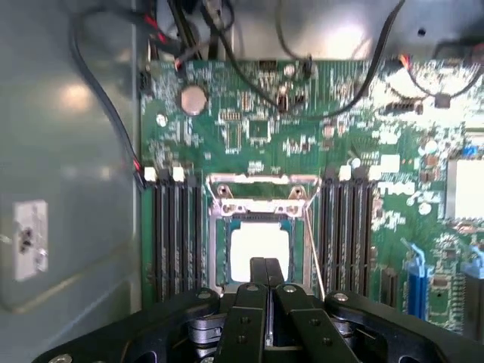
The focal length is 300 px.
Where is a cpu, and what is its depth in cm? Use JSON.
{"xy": [259, 245], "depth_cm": 21.9}
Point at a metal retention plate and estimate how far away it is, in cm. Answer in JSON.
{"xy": [261, 205], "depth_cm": 22.0}
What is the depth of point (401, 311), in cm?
22.3
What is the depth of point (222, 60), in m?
0.22
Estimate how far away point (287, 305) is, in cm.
9.7
